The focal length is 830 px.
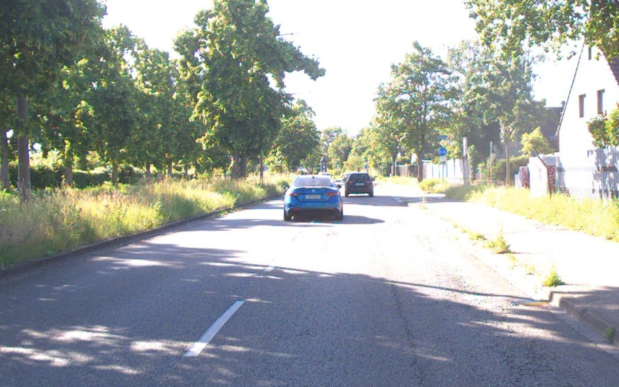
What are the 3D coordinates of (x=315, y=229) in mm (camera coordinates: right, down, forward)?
(173, 908, 22215)

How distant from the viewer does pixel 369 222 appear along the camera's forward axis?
82.5ft

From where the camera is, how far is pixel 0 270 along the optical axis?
12520 mm

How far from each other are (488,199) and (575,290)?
2102 cm

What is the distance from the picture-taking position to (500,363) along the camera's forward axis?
22.0 ft

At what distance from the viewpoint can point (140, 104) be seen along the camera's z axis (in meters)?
78.1

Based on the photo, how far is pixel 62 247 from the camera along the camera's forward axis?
50.5ft

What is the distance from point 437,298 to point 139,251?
8.26 metres

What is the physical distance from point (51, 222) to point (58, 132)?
40796 millimetres

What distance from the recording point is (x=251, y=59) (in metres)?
55.6

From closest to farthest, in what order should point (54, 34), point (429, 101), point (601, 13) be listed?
point (54, 34) → point (601, 13) → point (429, 101)

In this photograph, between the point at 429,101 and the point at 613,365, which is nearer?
the point at 613,365

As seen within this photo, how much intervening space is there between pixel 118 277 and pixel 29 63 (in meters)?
4.14

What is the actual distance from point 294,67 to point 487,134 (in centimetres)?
3008

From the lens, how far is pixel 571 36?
18.7 m

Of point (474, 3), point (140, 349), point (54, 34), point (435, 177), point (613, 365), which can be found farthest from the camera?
point (435, 177)

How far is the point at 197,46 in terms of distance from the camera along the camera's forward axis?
4876 cm

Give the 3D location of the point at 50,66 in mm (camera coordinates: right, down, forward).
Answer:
(-4765, -2236, 15683)

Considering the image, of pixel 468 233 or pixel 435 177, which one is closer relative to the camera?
pixel 468 233

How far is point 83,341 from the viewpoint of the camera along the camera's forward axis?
310 inches

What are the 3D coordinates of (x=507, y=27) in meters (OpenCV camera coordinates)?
(4.49, -3.58, 18.42)

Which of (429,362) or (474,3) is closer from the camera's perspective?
(429,362)

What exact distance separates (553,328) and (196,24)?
42307mm
